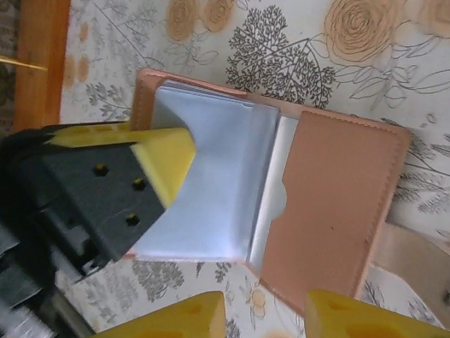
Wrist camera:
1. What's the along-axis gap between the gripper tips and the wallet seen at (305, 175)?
0.085 m
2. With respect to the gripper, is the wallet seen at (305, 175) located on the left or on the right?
right
